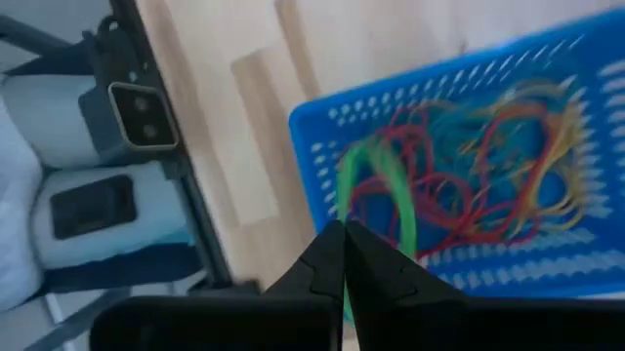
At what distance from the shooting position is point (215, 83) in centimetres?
22.4

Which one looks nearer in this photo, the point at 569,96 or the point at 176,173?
the point at 569,96

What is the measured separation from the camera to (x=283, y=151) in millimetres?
218

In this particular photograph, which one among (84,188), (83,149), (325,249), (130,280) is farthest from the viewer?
(130,280)

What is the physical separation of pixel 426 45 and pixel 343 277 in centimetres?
17.1

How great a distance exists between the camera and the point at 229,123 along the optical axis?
0.23 metres

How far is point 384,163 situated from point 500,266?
0.08 m

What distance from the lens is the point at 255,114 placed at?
8.67 inches

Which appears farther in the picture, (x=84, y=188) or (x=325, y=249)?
(x=84, y=188)

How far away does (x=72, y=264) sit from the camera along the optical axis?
1.814 ft

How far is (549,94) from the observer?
166 millimetres

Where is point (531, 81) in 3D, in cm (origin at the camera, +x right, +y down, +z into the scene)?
(11.5, -5.1, 16.6)

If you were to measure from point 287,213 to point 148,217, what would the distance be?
341mm

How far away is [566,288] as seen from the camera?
14.0 centimetres

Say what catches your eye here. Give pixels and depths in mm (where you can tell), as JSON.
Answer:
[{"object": "green rubber band", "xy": [363, 211]}, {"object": "bin", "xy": [547, 263], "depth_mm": 159}]

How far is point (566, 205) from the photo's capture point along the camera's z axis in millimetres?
178

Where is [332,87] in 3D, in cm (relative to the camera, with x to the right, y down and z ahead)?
(1.2, -5.9, 20.6)

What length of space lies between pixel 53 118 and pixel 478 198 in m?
0.60
